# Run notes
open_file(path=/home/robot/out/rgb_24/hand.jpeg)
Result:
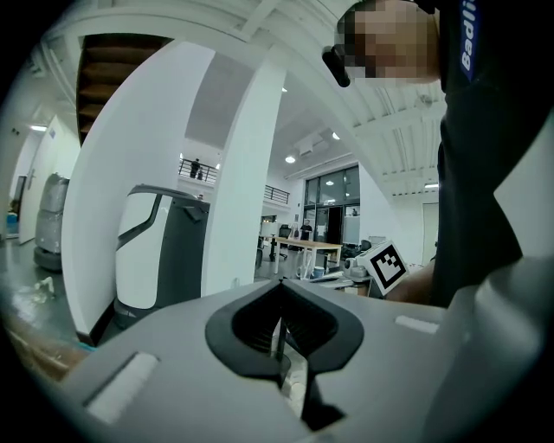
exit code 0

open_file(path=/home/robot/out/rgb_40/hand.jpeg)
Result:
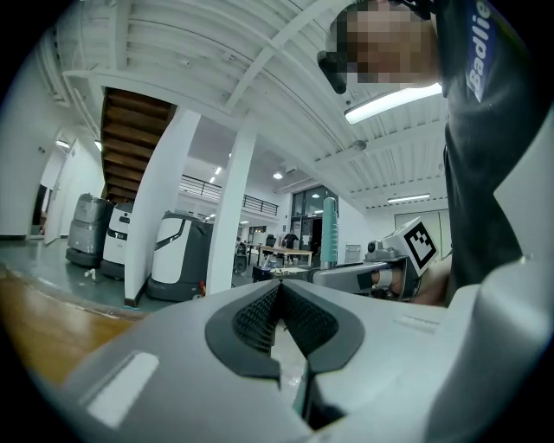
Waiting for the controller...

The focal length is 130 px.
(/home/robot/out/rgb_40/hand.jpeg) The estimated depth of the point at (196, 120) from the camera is 6.9 feet.
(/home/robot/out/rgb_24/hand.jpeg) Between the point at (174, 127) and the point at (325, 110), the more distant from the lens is the point at (174, 127).
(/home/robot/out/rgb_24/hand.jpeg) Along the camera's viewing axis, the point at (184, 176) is 15.5 feet out.
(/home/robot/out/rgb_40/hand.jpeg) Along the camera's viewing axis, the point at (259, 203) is 23.4 feet out.
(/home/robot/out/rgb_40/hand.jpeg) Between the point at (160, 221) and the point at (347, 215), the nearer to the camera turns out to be the point at (160, 221).
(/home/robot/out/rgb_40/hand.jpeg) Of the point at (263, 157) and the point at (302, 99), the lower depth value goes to the point at (302, 99).
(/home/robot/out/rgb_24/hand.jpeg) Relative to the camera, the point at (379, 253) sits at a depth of 0.6 feet.
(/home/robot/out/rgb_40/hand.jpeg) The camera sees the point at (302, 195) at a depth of 23.2 feet.
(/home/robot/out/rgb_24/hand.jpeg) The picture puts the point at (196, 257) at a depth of 2.5 feet.
